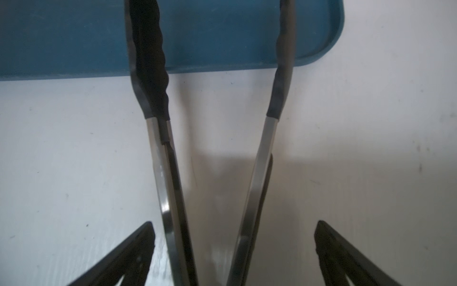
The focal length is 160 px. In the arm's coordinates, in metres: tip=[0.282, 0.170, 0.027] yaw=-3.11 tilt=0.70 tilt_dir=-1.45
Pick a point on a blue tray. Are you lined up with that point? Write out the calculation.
Blue tray: at (62, 39)
Where the gripper would land if lowered vertically: (234, 223)
Offset right in the image ≈ -0.158 m
Offset up in the image ≈ 0.142 m
Image right, in the arm's axes = (cos(yaw), sin(yaw)) = (cos(-3.11), sin(-3.11)) = (-1.000, -0.032)
Image up, in the arm's axes = (-sin(yaw), cos(yaw)) = (0.032, -1.000)
Move = offset right · image right + offset up · image up = -0.158 · (-1.000, -0.032) + 0.142 · (0.032, -1.000) = (0.163, -0.137) m
New position = tip + move = (0.282, 0.170) + (0.163, -0.137) = (0.445, 0.033) m
Distance to move = √(0.163² + (-0.137)²) = 0.213 m
Lined up (within 0.02 m)? 0.213 ≥ 0.02, so no
